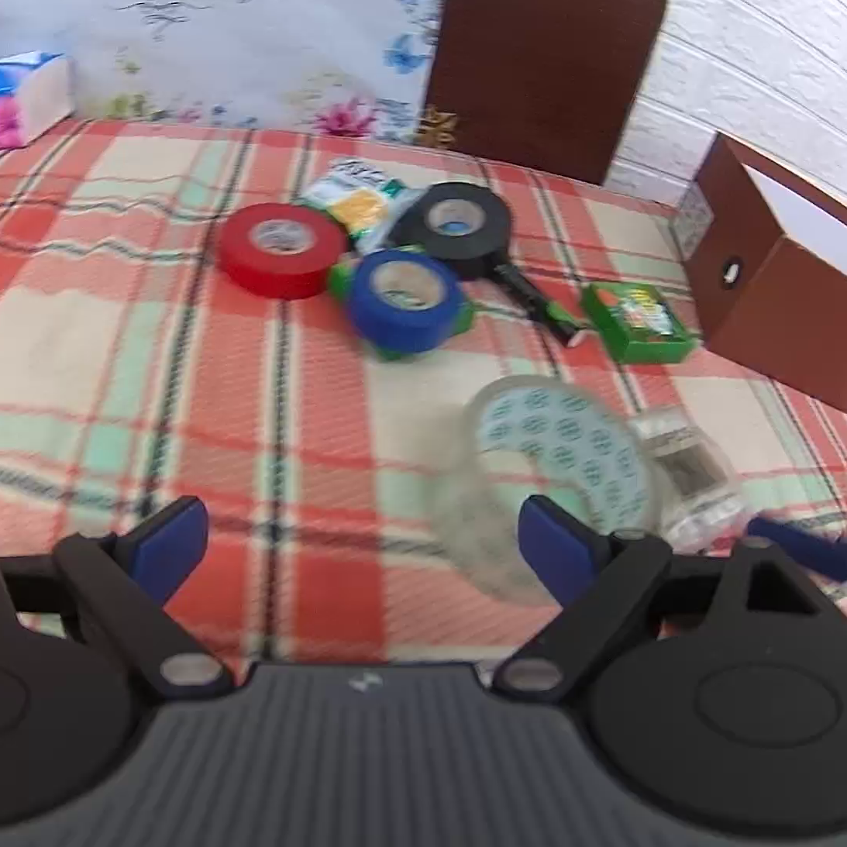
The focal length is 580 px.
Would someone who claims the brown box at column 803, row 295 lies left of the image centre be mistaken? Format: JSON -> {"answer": "yes"}
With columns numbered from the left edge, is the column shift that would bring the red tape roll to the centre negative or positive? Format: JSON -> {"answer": "positive"}
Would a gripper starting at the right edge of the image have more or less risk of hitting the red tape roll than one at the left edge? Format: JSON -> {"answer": "less"}
